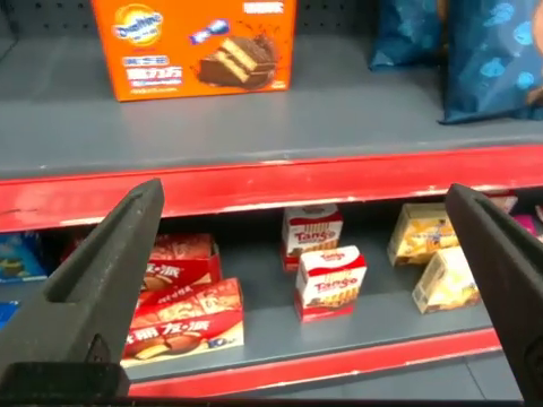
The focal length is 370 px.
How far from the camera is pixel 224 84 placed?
0.353 meters

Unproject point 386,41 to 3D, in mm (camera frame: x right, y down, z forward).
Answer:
(132, -187, 421)

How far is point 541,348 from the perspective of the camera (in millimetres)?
77

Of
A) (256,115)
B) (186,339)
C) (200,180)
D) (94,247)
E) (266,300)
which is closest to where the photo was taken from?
(94,247)

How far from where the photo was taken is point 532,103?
0.335m

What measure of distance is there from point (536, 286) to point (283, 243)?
58.7 centimetres

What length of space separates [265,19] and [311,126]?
0.330 ft

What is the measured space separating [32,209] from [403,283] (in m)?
0.598

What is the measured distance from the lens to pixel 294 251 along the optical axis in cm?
65.2

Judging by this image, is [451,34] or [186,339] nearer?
[451,34]

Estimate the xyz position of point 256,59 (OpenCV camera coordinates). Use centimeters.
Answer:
(-1.4, -13.4, 34.3)

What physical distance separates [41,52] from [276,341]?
505mm

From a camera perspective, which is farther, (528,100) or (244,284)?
(244,284)

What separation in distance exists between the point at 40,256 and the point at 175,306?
29.7 cm

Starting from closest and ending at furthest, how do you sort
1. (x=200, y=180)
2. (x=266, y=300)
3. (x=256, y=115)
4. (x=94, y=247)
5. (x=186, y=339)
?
(x=94, y=247) → (x=200, y=180) → (x=256, y=115) → (x=186, y=339) → (x=266, y=300)

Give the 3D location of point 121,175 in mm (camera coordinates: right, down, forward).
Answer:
(-110, -21, 275)

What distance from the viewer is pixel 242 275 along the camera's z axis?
2.184 ft

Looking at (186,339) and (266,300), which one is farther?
(266,300)

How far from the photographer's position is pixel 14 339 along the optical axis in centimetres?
6.8

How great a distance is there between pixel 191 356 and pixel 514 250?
55.5 centimetres

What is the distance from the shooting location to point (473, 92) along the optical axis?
12.95 inches

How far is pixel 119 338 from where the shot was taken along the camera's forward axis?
0.089 metres

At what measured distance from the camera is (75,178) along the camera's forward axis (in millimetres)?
271
